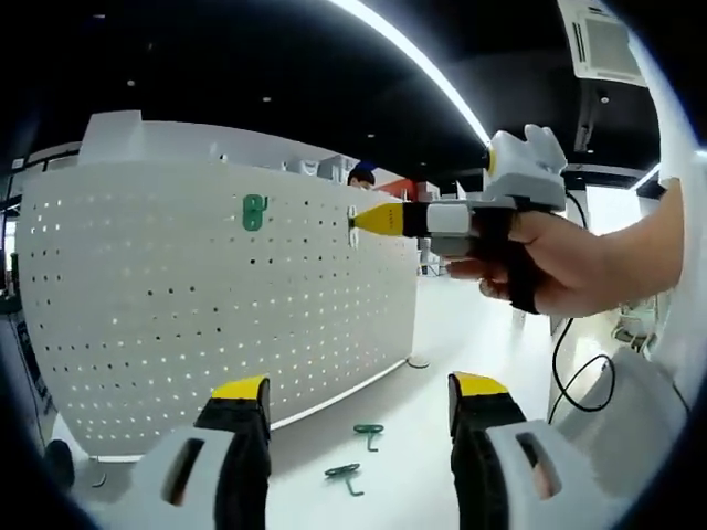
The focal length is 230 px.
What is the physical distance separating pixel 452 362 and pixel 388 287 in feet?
0.863

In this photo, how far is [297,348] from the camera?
0.315m

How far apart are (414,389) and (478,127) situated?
10.184 feet

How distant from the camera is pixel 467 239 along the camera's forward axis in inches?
6.43

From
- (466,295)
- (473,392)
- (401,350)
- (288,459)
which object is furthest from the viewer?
(466,295)

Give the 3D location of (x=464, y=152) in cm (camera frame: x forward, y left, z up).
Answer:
(358.9, -198.4, 214.9)

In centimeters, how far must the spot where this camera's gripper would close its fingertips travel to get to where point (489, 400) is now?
7.7

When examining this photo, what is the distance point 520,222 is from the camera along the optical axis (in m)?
0.132

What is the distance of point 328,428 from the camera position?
0.299 metres

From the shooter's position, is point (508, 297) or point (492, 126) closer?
point (508, 297)

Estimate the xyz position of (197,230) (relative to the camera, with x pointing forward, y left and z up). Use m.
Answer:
(0.209, 0.173, 0.043)

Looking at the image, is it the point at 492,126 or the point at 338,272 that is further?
the point at 492,126

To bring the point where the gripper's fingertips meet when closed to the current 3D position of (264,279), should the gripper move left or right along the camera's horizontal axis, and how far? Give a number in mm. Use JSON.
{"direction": "left", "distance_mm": 112}

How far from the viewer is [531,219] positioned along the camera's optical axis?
12.7 centimetres

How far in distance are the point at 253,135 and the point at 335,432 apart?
3.204 metres

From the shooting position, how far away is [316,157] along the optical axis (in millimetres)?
3178

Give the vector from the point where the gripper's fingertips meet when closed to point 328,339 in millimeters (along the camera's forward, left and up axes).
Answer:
(231, 42, -59)

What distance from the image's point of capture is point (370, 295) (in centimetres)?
41.9

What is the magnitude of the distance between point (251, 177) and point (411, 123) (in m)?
3.351

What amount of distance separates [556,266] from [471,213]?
0.254 feet

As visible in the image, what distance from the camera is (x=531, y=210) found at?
0.428 ft

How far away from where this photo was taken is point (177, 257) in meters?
0.195

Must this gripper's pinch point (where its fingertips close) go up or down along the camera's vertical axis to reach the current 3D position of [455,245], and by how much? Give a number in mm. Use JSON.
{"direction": "up", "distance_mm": 69}

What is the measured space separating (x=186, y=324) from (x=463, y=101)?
2.787 m

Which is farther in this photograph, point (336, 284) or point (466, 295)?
point (466, 295)

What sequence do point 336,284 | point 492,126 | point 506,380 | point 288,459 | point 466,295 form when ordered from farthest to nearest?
point 492,126 > point 466,295 > point 506,380 > point 336,284 > point 288,459

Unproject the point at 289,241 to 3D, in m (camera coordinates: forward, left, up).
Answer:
(0.296, 0.087, 0.037)
